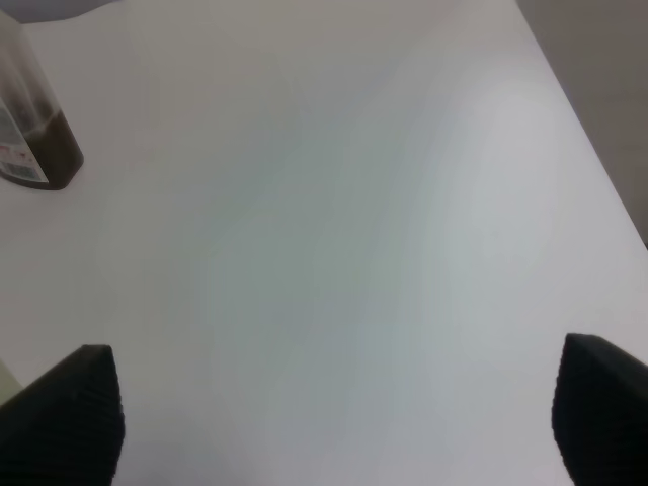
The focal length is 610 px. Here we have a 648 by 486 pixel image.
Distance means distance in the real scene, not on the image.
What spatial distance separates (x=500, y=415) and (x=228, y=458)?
0.153m

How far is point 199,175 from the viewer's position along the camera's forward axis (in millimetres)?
470

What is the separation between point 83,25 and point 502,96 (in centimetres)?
39.4

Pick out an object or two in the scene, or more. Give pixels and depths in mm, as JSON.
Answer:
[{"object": "small translucent plastic bottle", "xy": [30, 112], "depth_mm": 407}, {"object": "brown drink", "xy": [56, 152], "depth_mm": 444}]

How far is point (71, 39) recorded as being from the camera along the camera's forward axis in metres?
0.574

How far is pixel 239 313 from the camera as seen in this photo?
0.393 metres

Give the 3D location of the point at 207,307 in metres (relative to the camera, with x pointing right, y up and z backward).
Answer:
(-0.075, -0.039, -0.397)

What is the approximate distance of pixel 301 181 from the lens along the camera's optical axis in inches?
18.23

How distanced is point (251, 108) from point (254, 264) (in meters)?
0.163

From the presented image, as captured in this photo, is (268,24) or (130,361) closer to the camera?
(130,361)

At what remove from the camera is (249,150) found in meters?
0.486

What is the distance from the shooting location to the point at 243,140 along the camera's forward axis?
0.493m

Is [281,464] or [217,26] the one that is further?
[217,26]

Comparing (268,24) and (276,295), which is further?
(268,24)

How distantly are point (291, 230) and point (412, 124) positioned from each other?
0.476ft

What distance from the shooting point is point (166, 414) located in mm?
352

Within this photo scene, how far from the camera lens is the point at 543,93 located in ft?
1.688

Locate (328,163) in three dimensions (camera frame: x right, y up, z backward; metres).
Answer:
(0.005, 0.065, -0.474)
